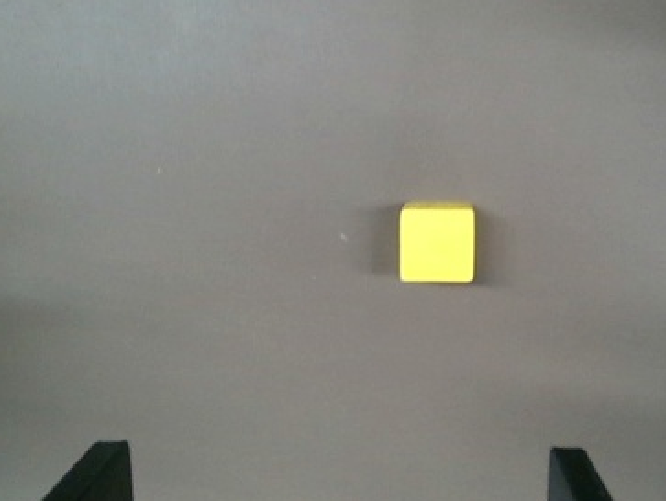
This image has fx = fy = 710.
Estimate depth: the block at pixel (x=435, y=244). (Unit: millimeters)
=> About 477 mm
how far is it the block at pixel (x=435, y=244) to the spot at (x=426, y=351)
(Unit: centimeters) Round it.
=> About 10 cm
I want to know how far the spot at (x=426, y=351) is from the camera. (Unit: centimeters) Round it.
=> About 54 cm
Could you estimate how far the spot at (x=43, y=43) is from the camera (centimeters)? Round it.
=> About 54 cm
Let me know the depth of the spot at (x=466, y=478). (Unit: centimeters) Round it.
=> About 55 cm
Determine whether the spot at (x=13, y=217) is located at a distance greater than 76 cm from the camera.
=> No
